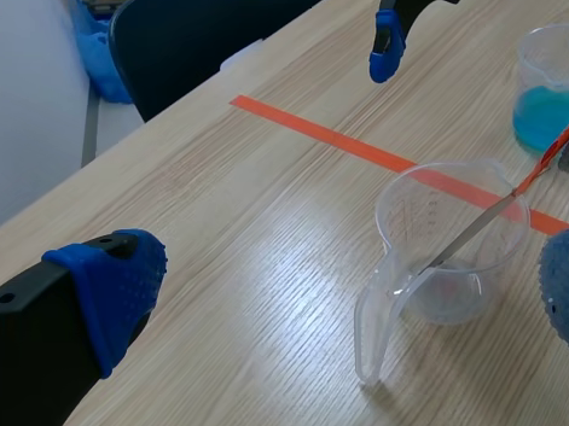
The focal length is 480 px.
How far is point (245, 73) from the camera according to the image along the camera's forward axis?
608mm

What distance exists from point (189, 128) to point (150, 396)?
1.015ft

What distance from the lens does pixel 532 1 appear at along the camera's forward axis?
0.61m

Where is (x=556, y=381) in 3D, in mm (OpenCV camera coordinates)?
(175, 109, 289)

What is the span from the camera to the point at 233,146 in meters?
0.51

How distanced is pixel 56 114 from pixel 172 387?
146.0cm

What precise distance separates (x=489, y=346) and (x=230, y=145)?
0.33 metres

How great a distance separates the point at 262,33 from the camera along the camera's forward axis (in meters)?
0.76

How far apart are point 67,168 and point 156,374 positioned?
1.35 m

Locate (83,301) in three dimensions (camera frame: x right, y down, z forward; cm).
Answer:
(-3.6, 1.6, 8.8)

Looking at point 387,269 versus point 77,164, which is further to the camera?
point 77,164

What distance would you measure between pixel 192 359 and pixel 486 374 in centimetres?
20.6

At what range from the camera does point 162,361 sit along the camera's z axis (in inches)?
13.89

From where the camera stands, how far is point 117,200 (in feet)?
1.59

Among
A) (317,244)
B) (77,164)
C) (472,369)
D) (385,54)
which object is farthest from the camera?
(77,164)

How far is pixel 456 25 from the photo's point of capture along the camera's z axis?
60.4 centimetres

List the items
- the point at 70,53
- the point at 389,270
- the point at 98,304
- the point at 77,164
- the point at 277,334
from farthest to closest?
1. the point at 70,53
2. the point at 77,164
3. the point at 277,334
4. the point at 389,270
5. the point at 98,304

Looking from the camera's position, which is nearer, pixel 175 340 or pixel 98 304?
pixel 98 304

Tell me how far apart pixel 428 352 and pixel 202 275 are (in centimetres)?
19.2

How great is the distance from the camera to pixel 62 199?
1.640 feet

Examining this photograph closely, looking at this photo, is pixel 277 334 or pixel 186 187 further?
pixel 186 187

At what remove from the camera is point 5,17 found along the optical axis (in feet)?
4.50

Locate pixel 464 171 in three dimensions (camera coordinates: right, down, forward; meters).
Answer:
(0.123, -0.028, 0.318)
